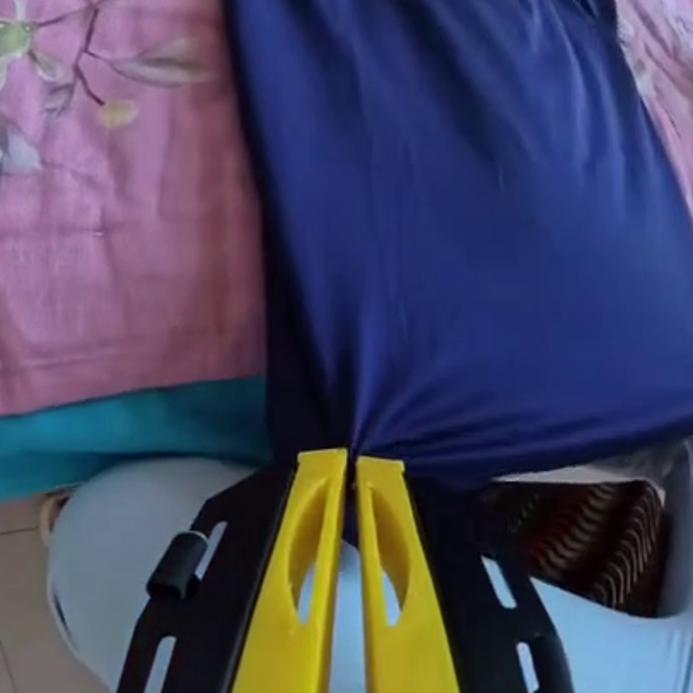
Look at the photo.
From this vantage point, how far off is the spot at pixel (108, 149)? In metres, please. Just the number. 0.223
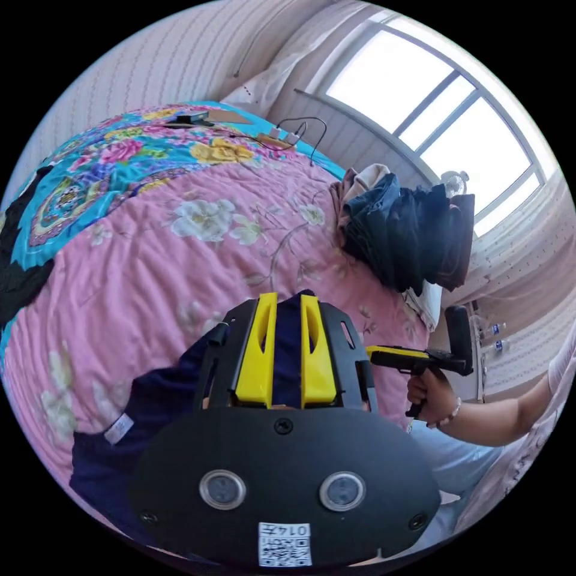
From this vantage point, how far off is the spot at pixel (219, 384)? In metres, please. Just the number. 0.061
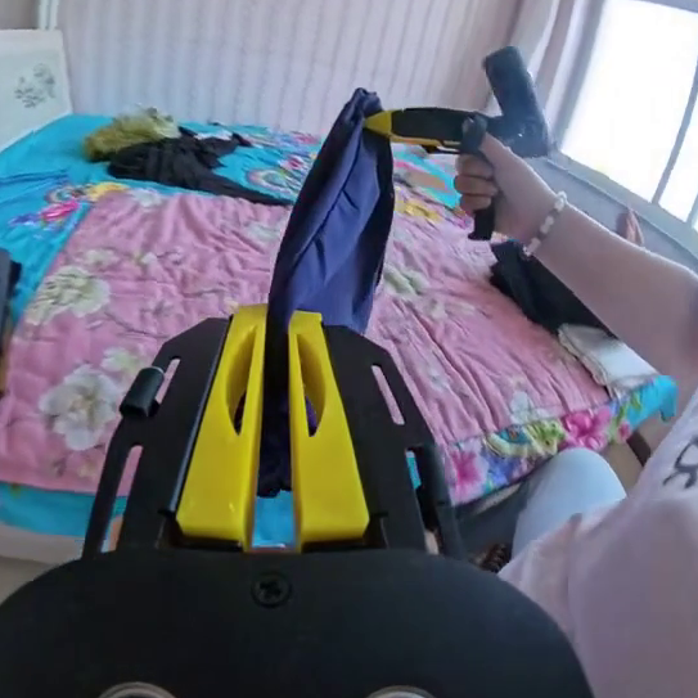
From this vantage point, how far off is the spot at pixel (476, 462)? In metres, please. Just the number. 0.644
